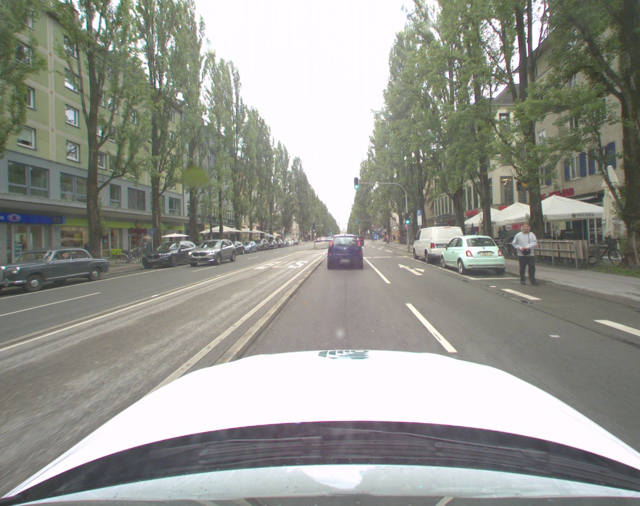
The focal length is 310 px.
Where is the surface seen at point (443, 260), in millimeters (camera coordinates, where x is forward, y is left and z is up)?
(13906, -5716, -324)

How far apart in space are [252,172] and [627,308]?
180 ft

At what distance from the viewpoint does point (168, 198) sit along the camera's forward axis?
3953 cm

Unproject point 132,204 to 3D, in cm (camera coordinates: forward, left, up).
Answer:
(3346, 1949, 510)

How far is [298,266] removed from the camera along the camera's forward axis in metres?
15.0

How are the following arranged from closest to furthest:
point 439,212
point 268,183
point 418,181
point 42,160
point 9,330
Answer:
point 9,330, point 42,160, point 418,181, point 439,212, point 268,183

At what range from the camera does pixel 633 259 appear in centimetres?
969

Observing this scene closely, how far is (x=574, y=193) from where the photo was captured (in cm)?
1913

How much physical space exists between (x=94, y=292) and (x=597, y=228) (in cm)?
2651

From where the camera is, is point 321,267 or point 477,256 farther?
point 321,267

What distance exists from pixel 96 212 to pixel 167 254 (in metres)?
6.00

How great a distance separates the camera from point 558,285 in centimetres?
840

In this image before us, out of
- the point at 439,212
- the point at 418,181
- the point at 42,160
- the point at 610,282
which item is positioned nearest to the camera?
the point at 610,282

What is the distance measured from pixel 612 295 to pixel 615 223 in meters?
9.01

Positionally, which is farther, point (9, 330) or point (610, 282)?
point (610, 282)

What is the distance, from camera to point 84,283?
13.6 meters

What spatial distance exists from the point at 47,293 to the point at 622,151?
2033cm

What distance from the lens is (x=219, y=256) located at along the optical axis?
20.4m

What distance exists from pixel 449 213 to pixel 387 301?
45300 millimetres

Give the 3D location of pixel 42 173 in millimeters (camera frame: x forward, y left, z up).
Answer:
(24279, 20652, 5932)

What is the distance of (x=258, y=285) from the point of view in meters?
9.32

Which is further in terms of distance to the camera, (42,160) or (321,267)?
(42,160)

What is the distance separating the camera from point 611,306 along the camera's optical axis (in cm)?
597
